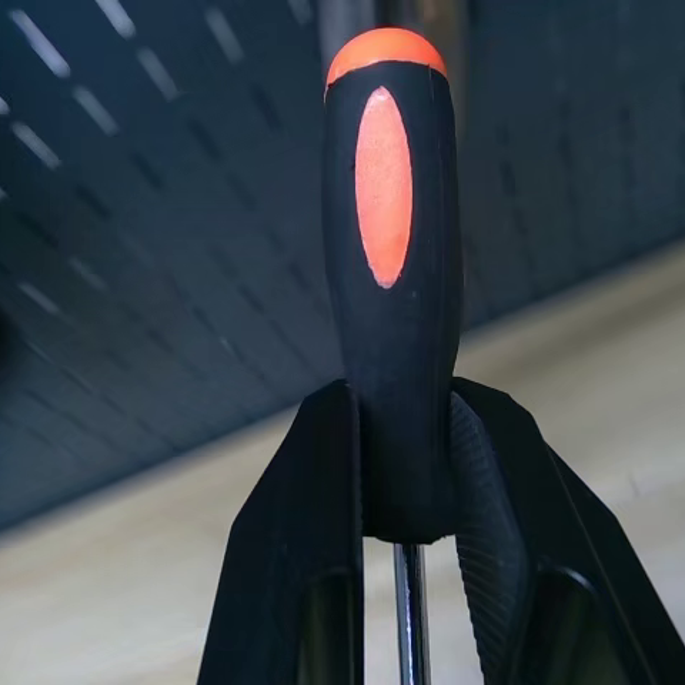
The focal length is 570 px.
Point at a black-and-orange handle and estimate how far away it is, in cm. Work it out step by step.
Location: (391, 227)
Opposite edges: (381, 29), (408, 543)
Size in pixels = √((408 - 381)² + (543 - 29)²) = 515 px
Real size ≈ 8.2 cm
Distance from the camera = focal length · real size / size in pixels = 570 · 8.2 / 515 = 9.1 cm
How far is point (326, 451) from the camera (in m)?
0.074
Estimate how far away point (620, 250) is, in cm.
27.5
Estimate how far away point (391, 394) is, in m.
0.087
